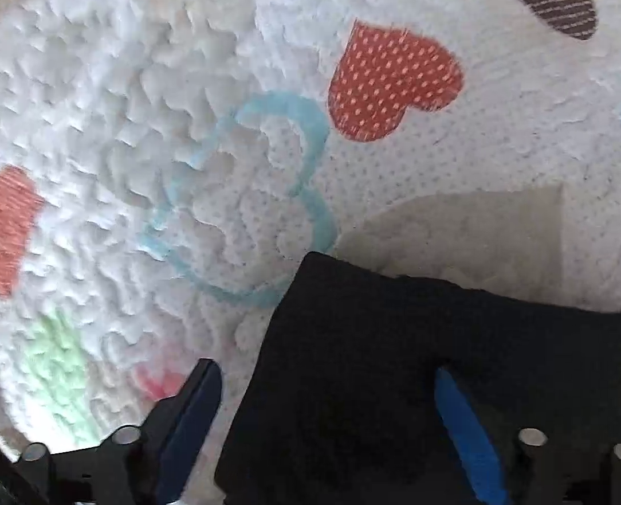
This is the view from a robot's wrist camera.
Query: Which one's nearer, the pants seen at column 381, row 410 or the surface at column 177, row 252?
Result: The pants seen at column 381, row 410.
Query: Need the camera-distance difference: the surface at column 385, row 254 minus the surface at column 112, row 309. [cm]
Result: Approx. -2.2 centimetres.
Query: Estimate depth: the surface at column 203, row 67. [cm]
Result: Approx. 15.2 centimetres.
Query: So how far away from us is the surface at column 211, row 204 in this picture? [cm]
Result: Approx. 15.3 centimetres.
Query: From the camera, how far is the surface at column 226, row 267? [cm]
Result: Approx. 15.2 centimetres.
